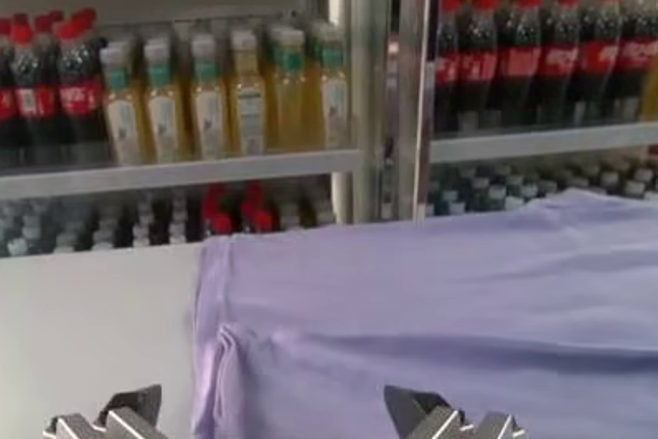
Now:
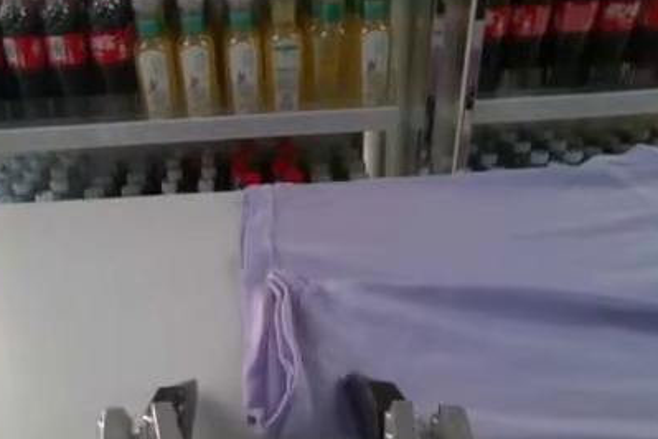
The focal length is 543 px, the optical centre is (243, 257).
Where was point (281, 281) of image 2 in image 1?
[230, 336]
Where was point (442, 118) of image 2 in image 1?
[404, 158]
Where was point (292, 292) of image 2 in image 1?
[240, 347]
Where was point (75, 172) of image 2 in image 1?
[47, 218]
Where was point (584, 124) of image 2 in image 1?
[538, 160]
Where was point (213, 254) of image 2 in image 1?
[171, 306]
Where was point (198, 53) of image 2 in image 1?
[165, 103]
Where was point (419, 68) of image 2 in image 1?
[378, 112]
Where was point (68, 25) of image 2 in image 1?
[37, 78]
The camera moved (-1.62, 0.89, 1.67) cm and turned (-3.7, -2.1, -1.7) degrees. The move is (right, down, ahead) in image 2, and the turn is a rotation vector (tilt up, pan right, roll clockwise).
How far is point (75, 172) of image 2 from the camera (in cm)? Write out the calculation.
Match in image 1: (47, 218)
Lens distortion: small
With the camera's turn undone = (47, 218) rotated by (3.7, 2.1, 1.7) degrees = (70, 178)
Disparity in y = 178 − 172 = 6 px, too small to triangulate
Depth by eye ≈ 112.1 cm
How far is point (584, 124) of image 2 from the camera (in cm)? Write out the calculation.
Match in image 1: (538, 160)
Lens distortion: small
With the camera's turn undone = (538, 160) rotated by (3.7, 2.1, 1.7) degrees = (572, 130)
Disparity in x = 572 − 584 = -12 px
Pixels from centre = 572 − 243 = 329 px
Depth = (focal length × move right − pixels from centre × move ahead) / disparity = (543 × (-1.62) − 329 × 1.67) / (-12) = (-879.66 − 549.43) / (-12) = -1429.09 / (-12) = 119.1 cm
